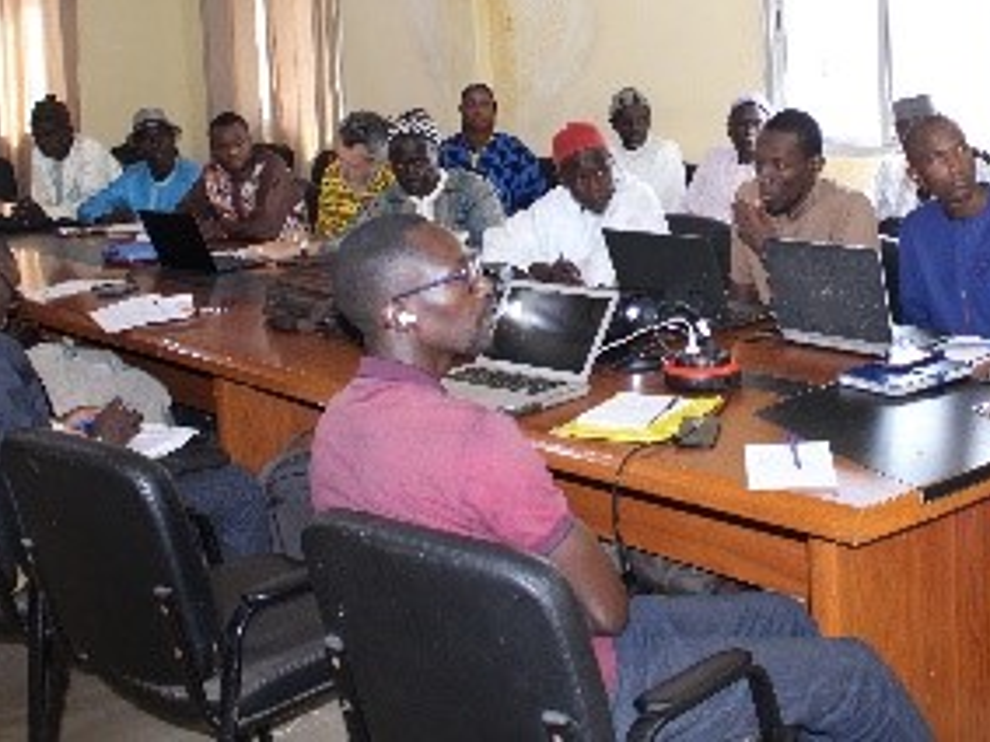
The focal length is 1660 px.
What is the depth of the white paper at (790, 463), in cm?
263.6
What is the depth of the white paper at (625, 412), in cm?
303.7
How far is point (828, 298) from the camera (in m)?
3.48
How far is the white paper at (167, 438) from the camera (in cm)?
374.7
